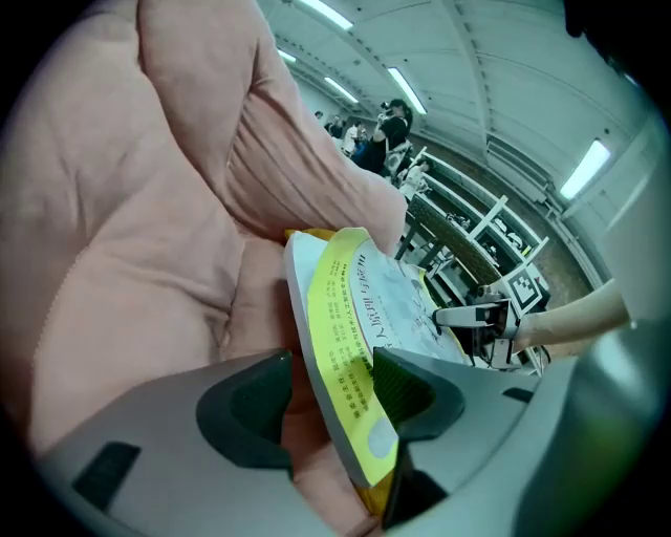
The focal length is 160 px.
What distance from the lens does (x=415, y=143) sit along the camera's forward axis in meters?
3.37

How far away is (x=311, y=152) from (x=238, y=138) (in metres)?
0.09

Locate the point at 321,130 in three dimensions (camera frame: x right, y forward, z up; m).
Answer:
(-0.019, 0.188, 0.206)

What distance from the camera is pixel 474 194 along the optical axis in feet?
8.20

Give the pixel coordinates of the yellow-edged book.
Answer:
(361,305)

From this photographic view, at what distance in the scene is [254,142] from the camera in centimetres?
14.6

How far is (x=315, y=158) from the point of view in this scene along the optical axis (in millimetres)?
185

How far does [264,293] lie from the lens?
166 millimetres

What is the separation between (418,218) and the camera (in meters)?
0.57

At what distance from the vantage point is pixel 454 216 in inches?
96.32

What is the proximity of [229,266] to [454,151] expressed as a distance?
491.6 cm

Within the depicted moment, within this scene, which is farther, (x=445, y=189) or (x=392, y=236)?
(x=445, y=189)

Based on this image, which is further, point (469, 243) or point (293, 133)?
point (469, 243)

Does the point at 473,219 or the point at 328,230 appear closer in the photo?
the point at 328,230

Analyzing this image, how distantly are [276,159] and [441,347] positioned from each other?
13.24 inches

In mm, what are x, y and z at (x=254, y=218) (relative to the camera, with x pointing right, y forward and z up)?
(-109, 197, 70)

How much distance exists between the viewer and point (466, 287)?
2.60 m

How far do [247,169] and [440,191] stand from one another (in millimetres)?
3960
